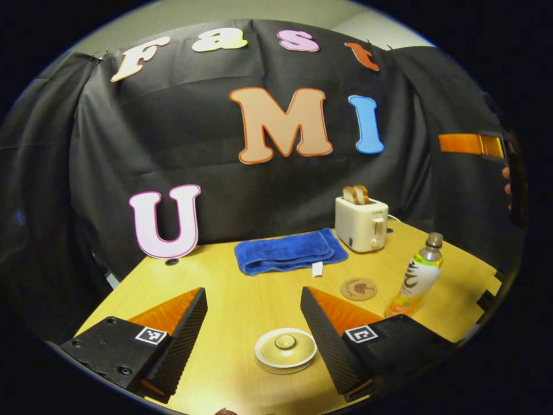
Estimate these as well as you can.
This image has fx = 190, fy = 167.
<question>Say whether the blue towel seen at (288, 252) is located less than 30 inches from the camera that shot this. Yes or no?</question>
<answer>Yes.</answer>
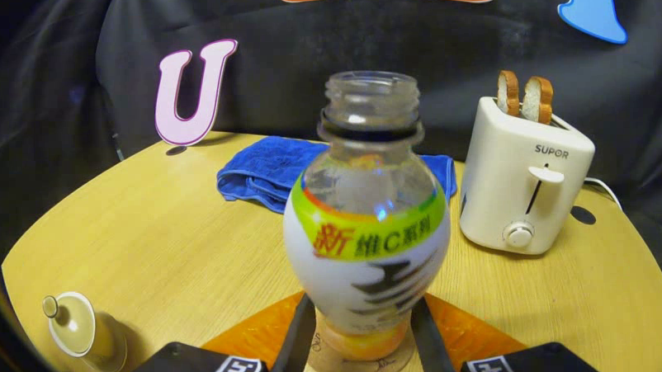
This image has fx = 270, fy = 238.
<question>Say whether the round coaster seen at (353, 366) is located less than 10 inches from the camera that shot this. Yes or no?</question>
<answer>Yes.</answer>
